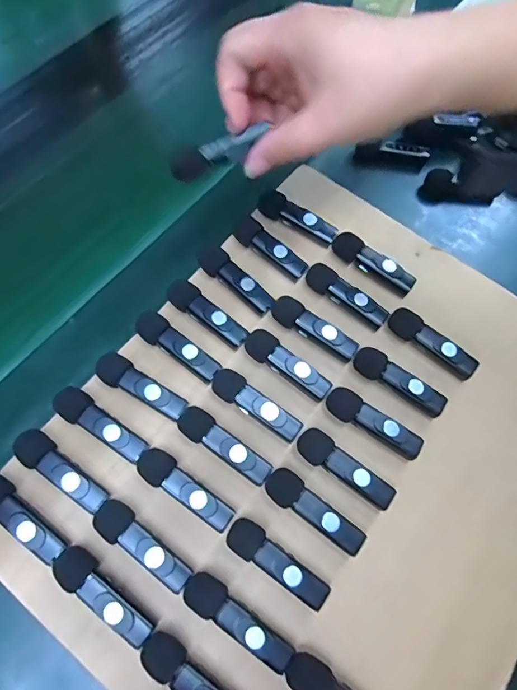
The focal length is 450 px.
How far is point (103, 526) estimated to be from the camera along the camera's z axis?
0.253 metres

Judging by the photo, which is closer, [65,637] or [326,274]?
[65,637]

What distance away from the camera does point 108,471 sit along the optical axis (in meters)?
0.276

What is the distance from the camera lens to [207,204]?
33.1cm

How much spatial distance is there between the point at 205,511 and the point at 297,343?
4.93 inches

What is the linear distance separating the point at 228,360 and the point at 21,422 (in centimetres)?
14.6

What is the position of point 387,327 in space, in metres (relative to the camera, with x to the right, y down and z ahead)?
(0.090, -0.012, 0.314)

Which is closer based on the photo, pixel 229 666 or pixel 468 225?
pixel 229 666

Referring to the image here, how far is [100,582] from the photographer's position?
242 millimetres

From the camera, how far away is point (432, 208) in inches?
15.51

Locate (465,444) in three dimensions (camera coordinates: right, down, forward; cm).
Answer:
(13.6, 6.5, 29.4)

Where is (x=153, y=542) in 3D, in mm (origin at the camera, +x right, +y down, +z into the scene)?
(-59, 111, 251)

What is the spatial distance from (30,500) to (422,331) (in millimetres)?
268

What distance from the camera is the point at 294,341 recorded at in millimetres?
313

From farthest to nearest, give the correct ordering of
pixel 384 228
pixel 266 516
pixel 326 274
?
1. pixel 384 228
2. pixel 326 274
3. pixel 266 516

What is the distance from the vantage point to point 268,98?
0.280 m

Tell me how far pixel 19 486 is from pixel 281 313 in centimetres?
19.4

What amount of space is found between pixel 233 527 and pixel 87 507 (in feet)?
0.279

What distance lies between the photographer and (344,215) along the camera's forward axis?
0.358 metres

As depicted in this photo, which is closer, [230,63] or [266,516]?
[230,63]

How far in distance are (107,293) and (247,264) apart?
0.109 meters

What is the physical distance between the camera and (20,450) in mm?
260

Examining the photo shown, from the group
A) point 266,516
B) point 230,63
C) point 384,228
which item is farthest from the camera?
point 384,228
